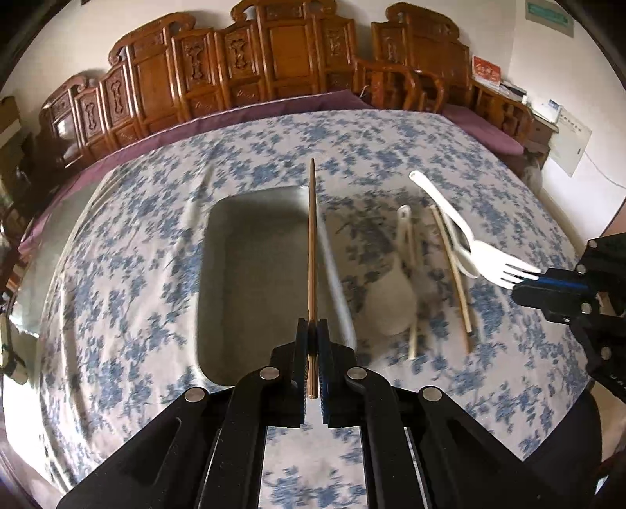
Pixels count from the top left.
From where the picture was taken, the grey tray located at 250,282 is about 262 millimeters away.
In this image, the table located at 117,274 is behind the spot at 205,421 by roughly 217 millimeters.
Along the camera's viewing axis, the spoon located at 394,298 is 228 millimeters out.
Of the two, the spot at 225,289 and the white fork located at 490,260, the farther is the spot at 225,289.
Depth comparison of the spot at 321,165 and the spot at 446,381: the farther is the spot at 321,165.
